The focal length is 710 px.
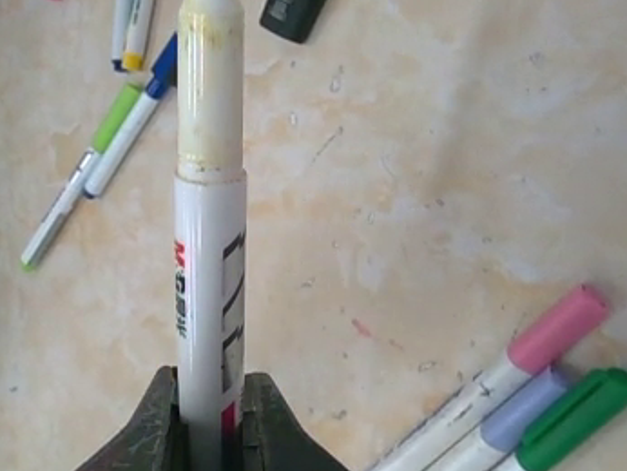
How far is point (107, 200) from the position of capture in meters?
0.376

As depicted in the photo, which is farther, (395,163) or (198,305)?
(395,163)

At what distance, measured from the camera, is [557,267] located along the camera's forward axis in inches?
9.07

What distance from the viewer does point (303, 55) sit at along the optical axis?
29.9cm

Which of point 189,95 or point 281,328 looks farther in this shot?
point 281,328

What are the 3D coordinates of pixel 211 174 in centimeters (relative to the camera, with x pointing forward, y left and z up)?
(9.0, 1.3, 0.8)

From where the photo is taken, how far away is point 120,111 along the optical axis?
35.7cm

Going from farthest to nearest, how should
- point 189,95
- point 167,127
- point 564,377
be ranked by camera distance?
point 167,127 > point 564,377 > point 189,95

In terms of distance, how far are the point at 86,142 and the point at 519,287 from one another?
10.12 inches

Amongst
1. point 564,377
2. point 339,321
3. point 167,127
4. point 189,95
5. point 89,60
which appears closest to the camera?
point 189,95

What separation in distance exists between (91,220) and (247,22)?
14.2cm

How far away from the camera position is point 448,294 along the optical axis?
0.826 feet

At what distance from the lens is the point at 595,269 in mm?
223

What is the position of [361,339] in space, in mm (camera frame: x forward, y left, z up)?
(273, -18, -40)

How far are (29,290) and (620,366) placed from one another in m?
0.335

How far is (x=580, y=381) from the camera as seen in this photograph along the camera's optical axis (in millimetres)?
214

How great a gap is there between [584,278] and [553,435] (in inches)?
1.92

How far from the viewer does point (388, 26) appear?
10.82 inches

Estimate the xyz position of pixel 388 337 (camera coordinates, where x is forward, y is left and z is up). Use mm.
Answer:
(265, -27, -38)

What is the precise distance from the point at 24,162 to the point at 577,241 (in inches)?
13.21

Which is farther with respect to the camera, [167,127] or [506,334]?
[167,127]

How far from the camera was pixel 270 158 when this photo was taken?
30.6cm

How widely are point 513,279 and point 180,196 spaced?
16.9 cm
